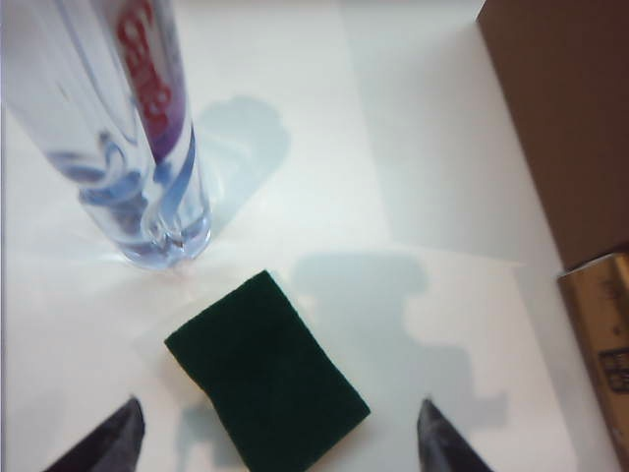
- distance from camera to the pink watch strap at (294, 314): Pink watch strap not found
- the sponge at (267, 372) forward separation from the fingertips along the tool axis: 4.5in
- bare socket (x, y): Not in frame
